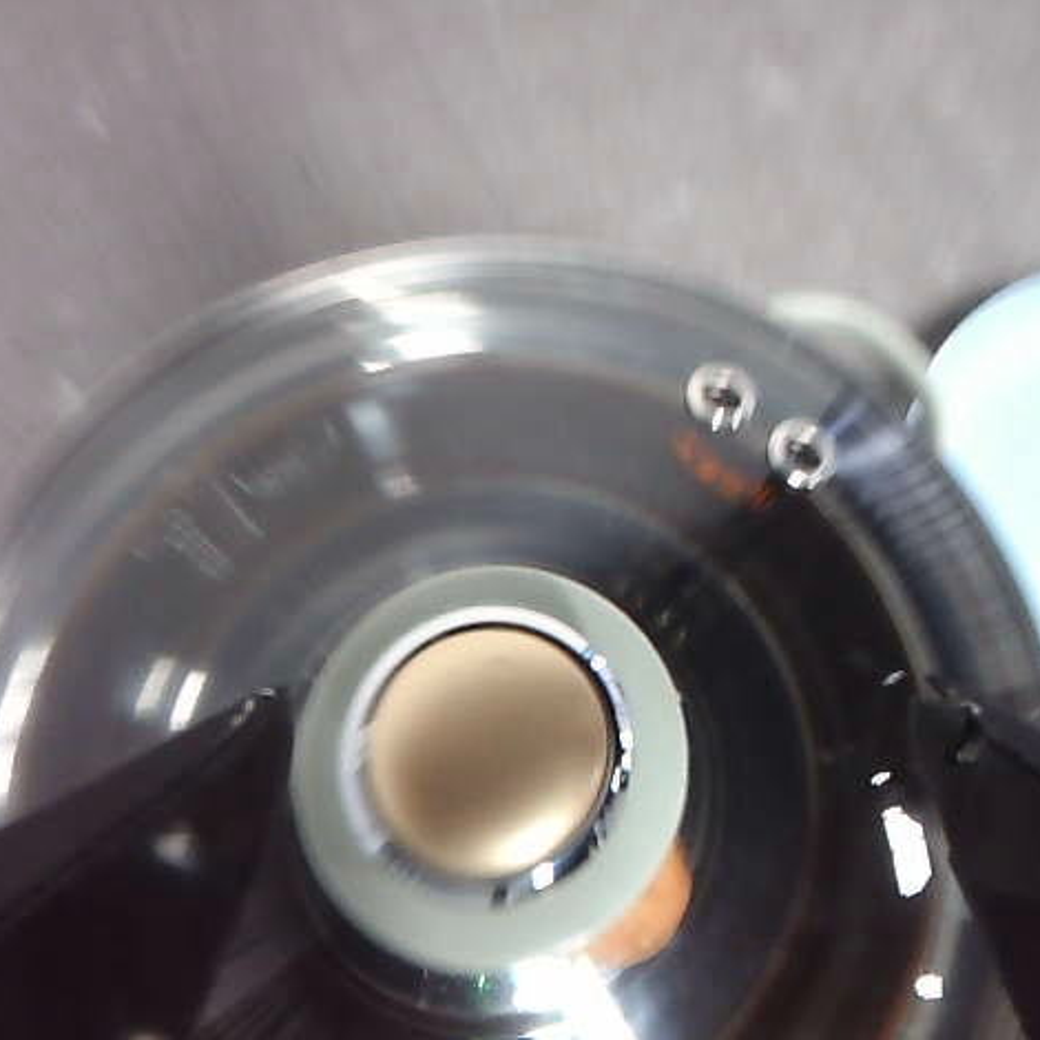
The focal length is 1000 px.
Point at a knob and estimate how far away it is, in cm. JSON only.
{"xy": [490, 753], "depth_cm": 16.2}
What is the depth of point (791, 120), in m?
0.438
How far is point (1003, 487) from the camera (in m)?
0.388
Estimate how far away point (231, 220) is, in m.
0.398
